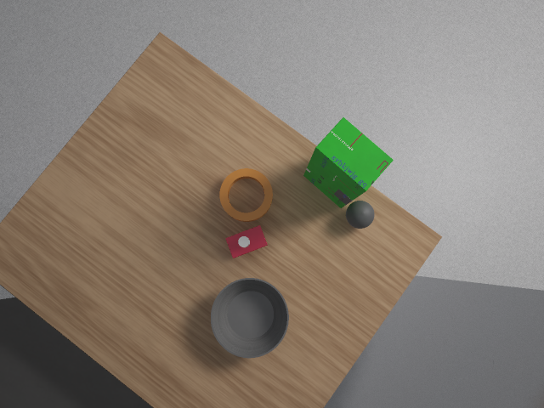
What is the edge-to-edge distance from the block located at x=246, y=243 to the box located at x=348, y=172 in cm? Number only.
14.0
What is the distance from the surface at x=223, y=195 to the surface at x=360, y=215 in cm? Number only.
27.9
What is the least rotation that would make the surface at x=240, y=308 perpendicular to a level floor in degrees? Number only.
90
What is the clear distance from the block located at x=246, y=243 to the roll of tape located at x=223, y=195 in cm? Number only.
1.4
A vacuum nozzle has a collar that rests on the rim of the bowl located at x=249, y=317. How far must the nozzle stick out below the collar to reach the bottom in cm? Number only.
4.4
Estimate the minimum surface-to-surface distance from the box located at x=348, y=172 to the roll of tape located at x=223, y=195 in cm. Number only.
7.3
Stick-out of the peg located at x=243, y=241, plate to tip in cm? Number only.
2.9
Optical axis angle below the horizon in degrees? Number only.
83
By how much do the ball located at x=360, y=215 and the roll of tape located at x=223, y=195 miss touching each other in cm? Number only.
15.3
